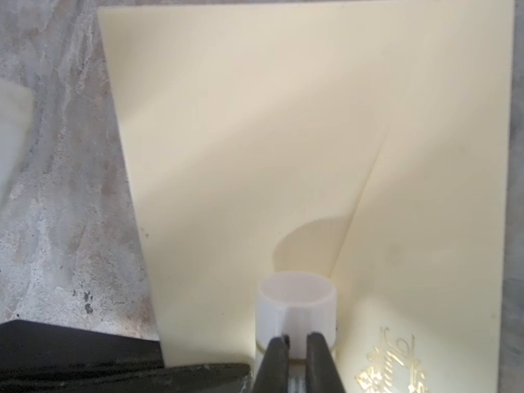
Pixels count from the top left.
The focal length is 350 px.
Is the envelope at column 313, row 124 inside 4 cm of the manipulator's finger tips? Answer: Nope.
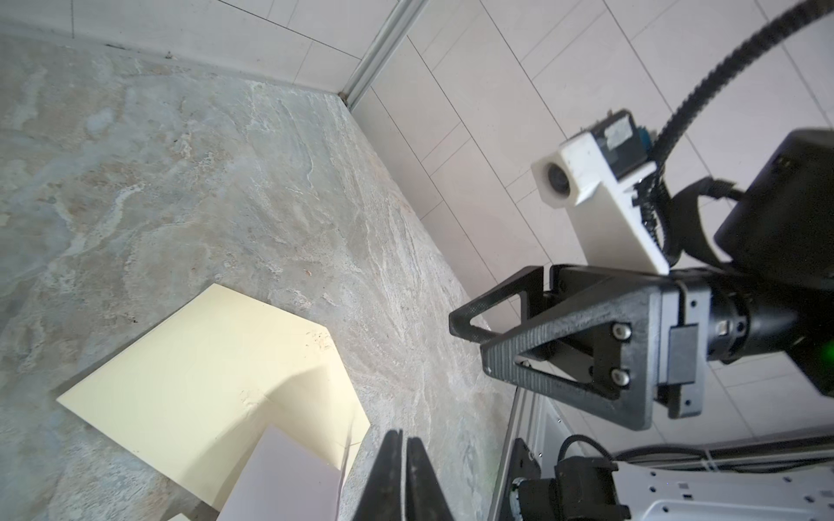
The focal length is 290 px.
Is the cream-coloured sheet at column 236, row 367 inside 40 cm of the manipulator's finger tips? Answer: Yep.
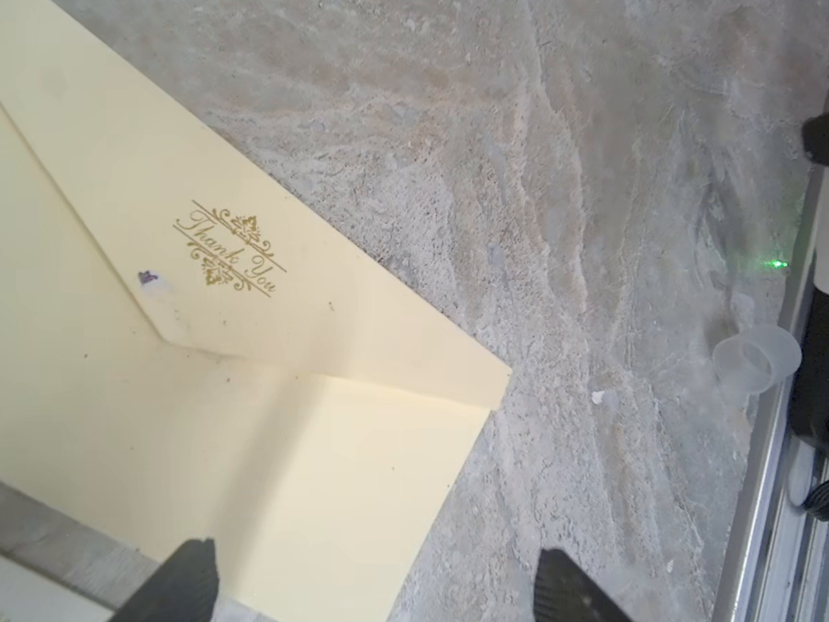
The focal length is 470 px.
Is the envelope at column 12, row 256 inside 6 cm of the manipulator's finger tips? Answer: Nope.
